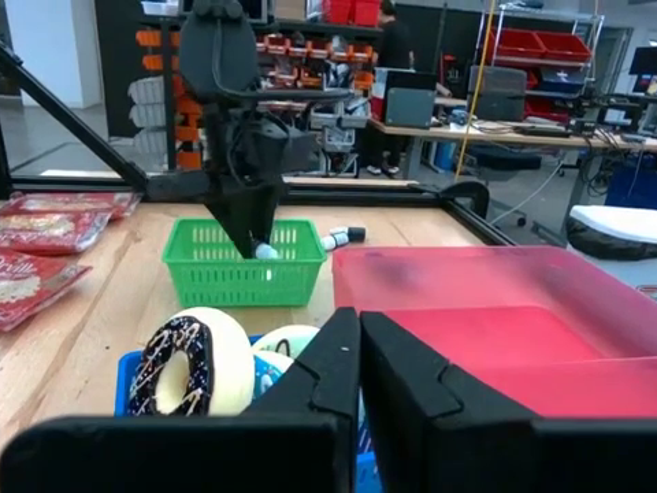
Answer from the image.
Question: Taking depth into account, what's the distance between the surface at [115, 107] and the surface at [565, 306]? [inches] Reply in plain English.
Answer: Close to 161.0 inches.

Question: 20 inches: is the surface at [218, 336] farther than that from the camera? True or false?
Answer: false

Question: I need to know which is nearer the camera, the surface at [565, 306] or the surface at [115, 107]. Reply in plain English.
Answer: The surface at [565, 306], I think.

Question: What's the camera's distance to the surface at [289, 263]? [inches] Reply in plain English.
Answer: It's about 16.5 inches away.

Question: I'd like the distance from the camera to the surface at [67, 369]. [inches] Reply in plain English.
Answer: 13.1 inches, roughly.

